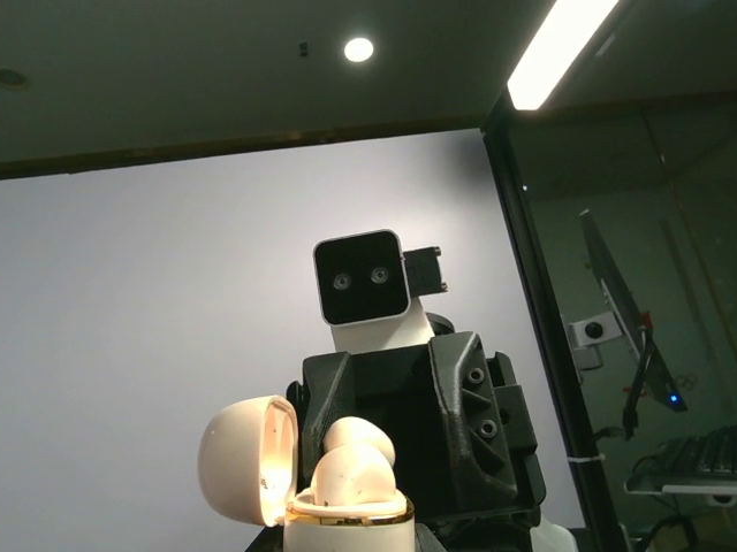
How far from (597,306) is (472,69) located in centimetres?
141.4

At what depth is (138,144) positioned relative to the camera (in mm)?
2561

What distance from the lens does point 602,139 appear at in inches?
119.10

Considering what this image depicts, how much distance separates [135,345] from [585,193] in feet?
9.126

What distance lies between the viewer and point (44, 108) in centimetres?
215.0

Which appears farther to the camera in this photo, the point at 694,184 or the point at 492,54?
the point at 694,184

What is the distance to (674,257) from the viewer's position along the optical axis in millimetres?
2799

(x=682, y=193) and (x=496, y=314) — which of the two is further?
(x=682, y=193)

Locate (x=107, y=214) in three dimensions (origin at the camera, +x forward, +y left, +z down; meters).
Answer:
(0.697, 0.372, -0.088)

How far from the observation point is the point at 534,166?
2.941 metres

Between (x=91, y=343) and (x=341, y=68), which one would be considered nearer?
(x=91, y=343)

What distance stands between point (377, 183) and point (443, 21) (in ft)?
6.139

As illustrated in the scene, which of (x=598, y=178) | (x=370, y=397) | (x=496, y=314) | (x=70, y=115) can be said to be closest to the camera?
(x=370, y=397)

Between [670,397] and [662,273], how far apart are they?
102.47 inches

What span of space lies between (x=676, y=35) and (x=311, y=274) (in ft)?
9.894

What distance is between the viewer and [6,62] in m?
1.876

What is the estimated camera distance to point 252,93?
241.8 cm

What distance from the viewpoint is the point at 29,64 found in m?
1.912

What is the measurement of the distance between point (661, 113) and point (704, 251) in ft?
2.999

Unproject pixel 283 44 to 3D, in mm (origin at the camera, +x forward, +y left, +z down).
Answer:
(2170, 371, -1011)

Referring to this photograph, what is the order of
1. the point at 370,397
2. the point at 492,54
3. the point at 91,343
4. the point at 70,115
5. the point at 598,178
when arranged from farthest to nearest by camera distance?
the point at 598,178 → the point at 492,54 → the point at 70,115 → the point at 91,343 → the point at 370,397

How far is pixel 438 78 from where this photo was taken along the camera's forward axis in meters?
2.688

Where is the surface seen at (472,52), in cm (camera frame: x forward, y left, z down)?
(255.9, -52.5, -113.4)
